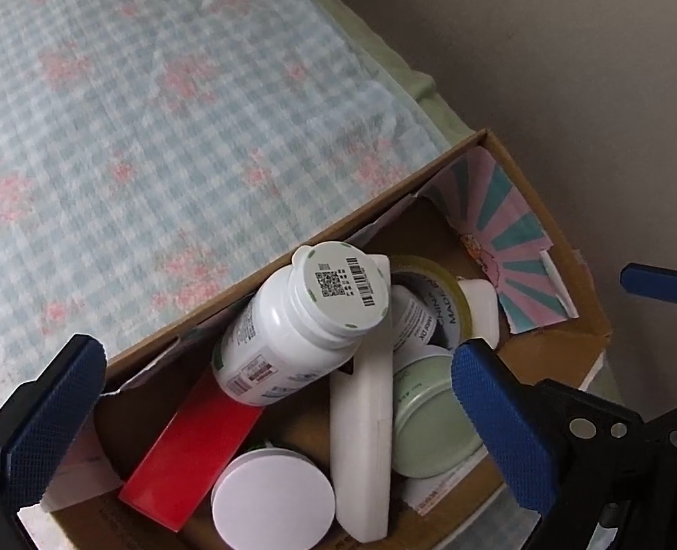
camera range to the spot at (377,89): 324 mm.
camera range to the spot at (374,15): 533 mm.
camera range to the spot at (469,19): 425 mm.
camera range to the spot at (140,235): 255 mm.
